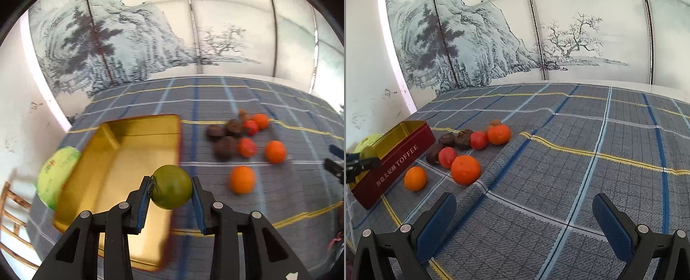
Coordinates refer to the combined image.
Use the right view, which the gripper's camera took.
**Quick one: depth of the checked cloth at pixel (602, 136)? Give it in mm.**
approx. 231mm

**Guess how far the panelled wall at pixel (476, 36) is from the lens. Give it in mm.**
approx. 658mm

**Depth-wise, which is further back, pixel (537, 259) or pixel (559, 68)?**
pixel (559, 68)

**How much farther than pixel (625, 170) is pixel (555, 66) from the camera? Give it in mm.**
approx. 489mm

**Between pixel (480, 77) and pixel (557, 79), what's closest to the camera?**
pixel (557, 79)

